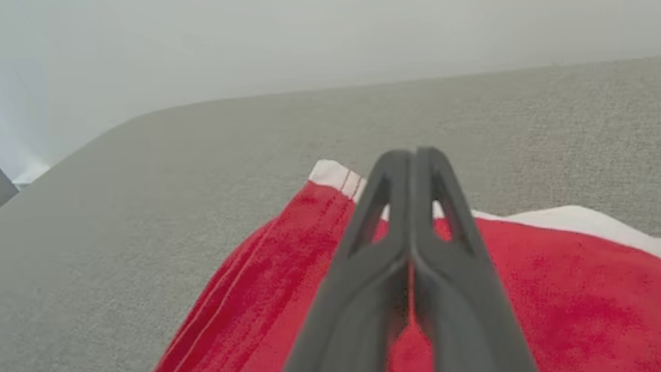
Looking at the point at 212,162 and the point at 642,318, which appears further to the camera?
the point at 212,162

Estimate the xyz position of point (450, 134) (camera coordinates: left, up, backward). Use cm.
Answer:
(-7.6, 3.3, -36.8)

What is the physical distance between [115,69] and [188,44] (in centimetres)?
15.6

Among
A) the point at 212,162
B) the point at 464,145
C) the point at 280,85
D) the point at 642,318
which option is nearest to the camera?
the point at 642,318

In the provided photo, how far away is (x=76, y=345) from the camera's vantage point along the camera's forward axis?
1.145 feet

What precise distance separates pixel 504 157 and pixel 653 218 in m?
0.100

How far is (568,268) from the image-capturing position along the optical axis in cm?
17.8

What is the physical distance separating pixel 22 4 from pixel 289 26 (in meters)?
0.438

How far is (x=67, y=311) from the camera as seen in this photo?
1.255ft

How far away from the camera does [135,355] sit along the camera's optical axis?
316 millimetres

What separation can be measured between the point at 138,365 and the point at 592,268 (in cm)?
22.5

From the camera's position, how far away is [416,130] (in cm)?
38.8

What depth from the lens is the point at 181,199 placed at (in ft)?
1.488

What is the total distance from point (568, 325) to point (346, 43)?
0.527 meters

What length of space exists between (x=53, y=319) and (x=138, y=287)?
0.186 ft

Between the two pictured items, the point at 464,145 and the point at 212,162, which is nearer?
the point at 464,145

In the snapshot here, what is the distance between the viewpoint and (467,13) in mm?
557

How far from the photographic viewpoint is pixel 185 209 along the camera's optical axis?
0.437m

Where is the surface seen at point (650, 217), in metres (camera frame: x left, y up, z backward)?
(-0.137, -0.014, -0.237)

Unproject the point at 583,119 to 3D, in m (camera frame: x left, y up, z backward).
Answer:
(-0.146, 0.039, -0.325)

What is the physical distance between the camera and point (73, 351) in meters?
0.344

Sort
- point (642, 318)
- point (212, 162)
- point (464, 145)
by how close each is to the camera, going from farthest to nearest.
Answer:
point (212, 162)
point (464, 145)
point (642, 318)
